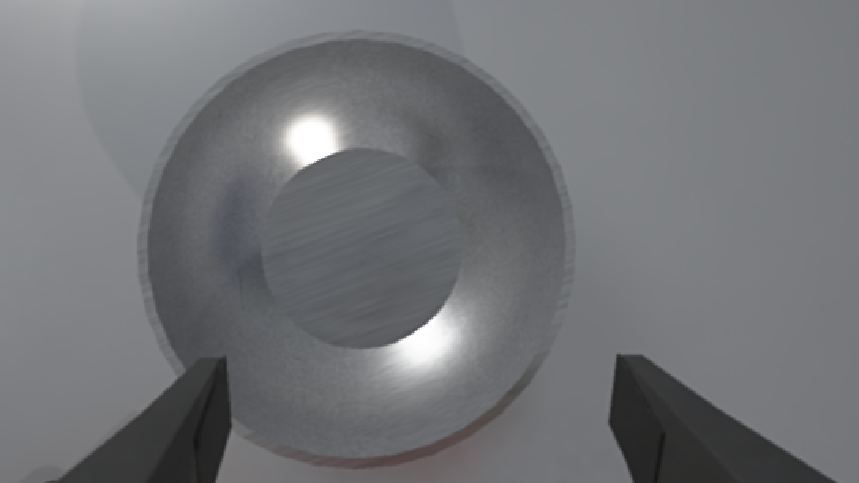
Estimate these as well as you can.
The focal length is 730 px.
Gripper fingertips — closer to the point at (589, 205) or the bowl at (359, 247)?
A. the bowl
B. the point at (589, 205)
-> A. the bowl
From the wrist camera view, how far is the point at (406, 445) from the fingertips?
A. 9.7 centimetres
B. 6.7 centimetres
-> B. 6.7 centimetres
